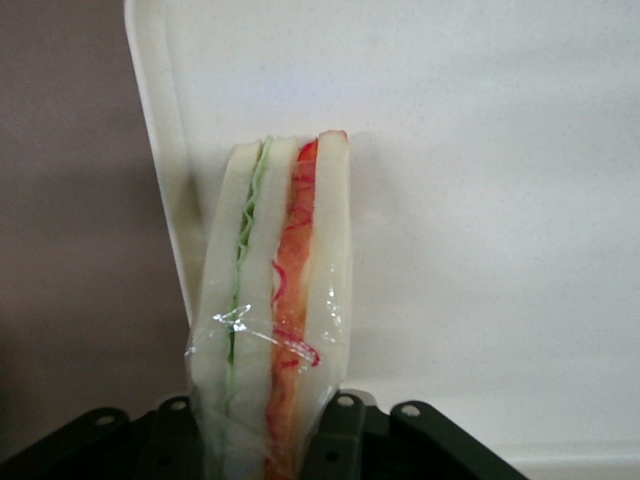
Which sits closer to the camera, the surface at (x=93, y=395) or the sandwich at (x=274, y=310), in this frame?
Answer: The sandwich at (x=274, y=310).
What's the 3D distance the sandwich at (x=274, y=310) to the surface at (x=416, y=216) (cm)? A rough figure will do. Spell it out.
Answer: Nine centimetres.
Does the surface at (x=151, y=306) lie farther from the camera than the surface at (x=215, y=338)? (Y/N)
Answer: Y.
